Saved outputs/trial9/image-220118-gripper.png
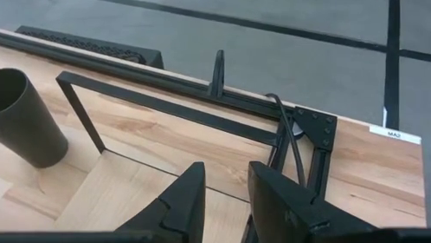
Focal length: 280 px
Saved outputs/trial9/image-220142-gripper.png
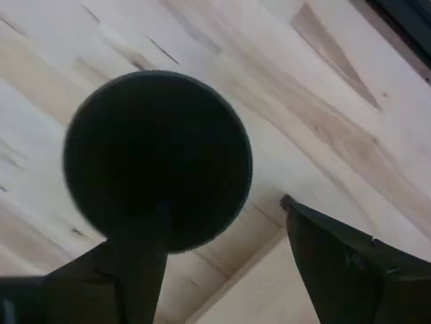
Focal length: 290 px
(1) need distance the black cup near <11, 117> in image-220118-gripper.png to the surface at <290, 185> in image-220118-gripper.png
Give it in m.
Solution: 0.33
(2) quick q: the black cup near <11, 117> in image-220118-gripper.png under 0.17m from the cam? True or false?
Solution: false
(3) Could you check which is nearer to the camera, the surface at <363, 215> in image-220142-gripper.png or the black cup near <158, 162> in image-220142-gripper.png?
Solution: black cup near <158, 162> in image-220142-gripper.png
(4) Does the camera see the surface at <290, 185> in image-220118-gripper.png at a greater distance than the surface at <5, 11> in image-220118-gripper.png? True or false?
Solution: false
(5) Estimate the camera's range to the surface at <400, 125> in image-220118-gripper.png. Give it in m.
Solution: 1.47
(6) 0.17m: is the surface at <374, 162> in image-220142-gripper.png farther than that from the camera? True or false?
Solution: true
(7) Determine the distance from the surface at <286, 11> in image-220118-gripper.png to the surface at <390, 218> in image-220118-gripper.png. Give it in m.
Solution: 1.98
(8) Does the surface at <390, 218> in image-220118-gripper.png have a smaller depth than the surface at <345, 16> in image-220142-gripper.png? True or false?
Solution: false
